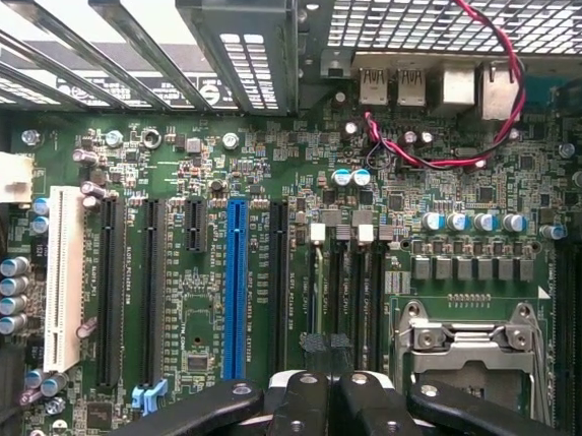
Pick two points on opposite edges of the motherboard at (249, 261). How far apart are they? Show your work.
Physical size ≈ 26.4 cm
Endpoints: (31, 267), (555, 254)
Size in the image = √((555 − 31)² + (267 − 254)²) = 524 px
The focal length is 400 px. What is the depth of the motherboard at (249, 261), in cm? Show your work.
Distance from the camera = focal length × physical size ÷ size in the image = 400 × 26.4 ÷ 524 = 20.2 cm
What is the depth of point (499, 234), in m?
0.202
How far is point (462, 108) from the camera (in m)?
0.184
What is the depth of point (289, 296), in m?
0.200
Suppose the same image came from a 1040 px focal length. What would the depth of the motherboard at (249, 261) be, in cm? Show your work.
Distance from the camera = focal length × physical size ÷ size in the image = 1040 × 26.4 ÷ 524 = 52.4 cm
